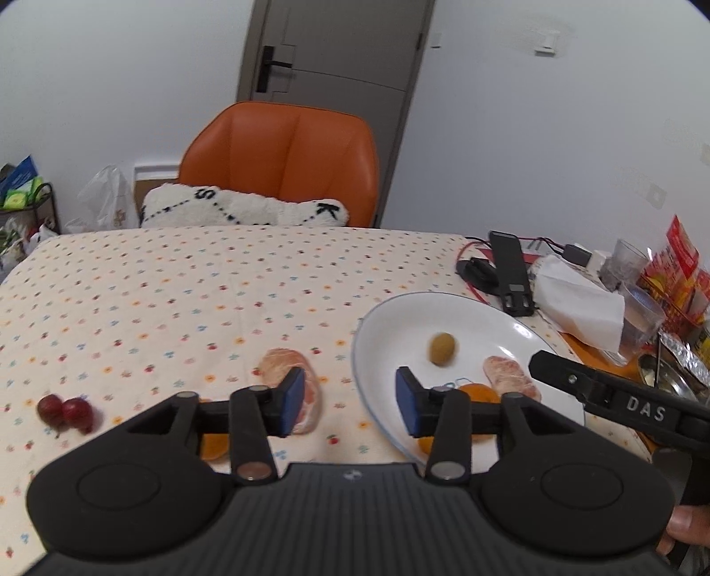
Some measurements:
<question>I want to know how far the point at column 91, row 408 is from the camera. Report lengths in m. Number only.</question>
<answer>0.160</answer>
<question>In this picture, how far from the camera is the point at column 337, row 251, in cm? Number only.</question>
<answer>43.0</answer>
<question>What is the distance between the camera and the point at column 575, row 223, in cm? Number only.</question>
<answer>78.5</answer>
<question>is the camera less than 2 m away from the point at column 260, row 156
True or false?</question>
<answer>true</answer>
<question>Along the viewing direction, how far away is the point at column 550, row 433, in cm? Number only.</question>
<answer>7.5</answer>
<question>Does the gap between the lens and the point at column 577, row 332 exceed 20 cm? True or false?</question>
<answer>true</answer>
